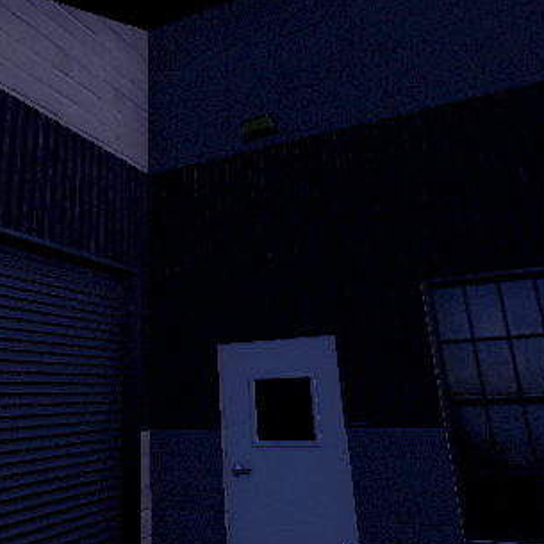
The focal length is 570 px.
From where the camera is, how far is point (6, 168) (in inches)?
215

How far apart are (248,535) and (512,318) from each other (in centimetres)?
375

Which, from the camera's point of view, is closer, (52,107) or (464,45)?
(52,107)

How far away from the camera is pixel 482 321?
648cm

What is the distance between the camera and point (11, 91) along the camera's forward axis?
5.61 m

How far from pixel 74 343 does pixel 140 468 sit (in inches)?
68.2

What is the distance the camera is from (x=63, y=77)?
6471mm

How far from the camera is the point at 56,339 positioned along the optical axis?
621 centimetres

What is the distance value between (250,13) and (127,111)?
232 centimetres

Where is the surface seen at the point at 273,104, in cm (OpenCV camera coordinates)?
(0, -231, 760)

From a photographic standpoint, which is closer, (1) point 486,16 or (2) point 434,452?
(2) point 434,452

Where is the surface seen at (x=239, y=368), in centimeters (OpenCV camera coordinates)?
(-45, 113, 727)

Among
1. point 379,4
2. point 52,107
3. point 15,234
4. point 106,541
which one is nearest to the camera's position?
point 15,234

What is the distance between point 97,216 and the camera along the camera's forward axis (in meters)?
6.85

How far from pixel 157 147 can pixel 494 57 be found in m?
4.53

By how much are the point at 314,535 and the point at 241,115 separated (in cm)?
516

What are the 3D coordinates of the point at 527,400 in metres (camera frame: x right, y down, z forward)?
(2.44, 1.19, 6.25)

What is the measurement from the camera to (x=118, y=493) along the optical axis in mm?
7008

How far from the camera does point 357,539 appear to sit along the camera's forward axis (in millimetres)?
6532

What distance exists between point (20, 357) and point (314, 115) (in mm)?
4588

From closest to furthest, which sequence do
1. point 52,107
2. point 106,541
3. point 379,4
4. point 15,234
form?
point 15,234 → point 52,107 → point 106,541 → point 379,4

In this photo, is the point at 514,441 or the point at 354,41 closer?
the point at 514,441

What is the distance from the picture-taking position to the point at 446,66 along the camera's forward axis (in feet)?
22.5
